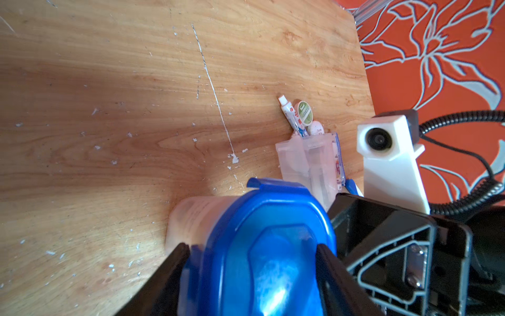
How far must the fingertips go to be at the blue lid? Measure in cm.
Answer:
2.0 centimeters
